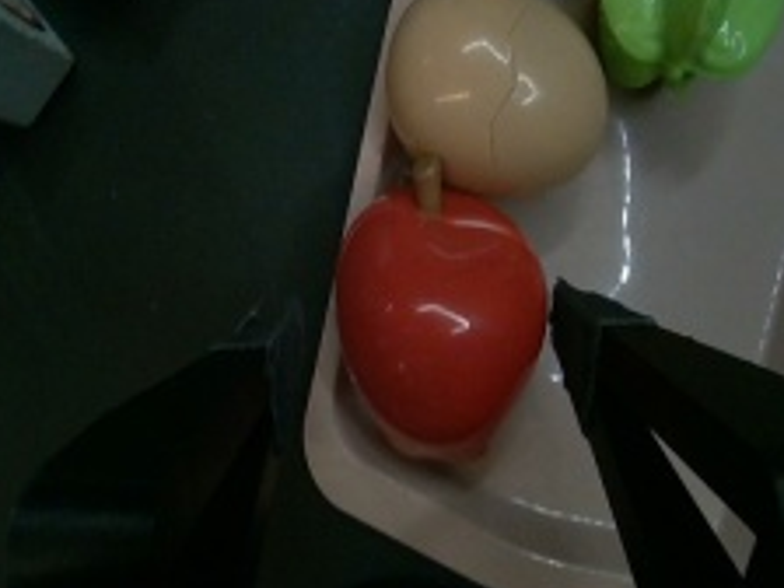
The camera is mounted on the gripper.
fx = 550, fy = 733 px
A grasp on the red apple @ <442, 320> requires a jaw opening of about 5.1 centimetres.
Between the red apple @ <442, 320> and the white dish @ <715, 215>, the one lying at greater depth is the white dish.
